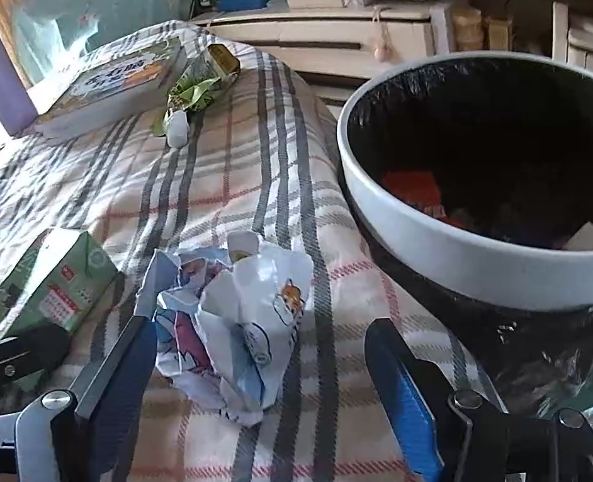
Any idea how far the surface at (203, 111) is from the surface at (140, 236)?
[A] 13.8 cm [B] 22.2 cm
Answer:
A
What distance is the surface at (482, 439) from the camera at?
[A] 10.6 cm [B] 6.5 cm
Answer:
B
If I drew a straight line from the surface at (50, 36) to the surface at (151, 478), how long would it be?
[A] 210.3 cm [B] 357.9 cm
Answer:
A
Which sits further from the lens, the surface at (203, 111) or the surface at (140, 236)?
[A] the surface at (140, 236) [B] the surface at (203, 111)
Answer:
B
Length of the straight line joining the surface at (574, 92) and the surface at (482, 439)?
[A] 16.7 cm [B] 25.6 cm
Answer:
B
